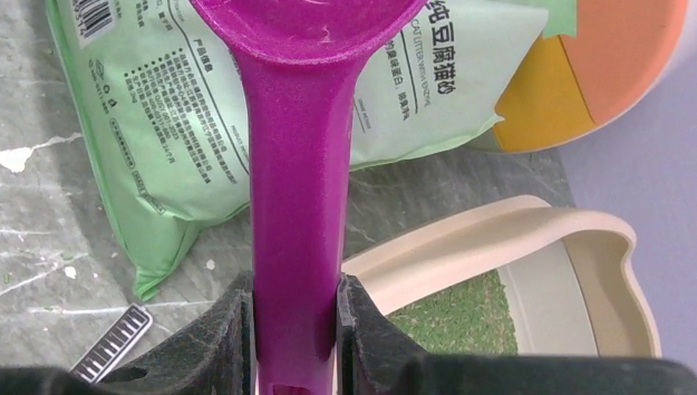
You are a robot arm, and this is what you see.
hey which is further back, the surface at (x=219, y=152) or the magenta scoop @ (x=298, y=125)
The surface at (x=219, y=152).

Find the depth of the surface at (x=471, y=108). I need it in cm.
30.6cm.

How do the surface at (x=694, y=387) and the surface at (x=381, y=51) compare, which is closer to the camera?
The surface at (x=694, y=387).

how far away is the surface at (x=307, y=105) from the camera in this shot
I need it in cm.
10.0cm.

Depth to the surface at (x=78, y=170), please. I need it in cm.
31.6cm.

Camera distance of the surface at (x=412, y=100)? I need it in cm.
28.0cm.

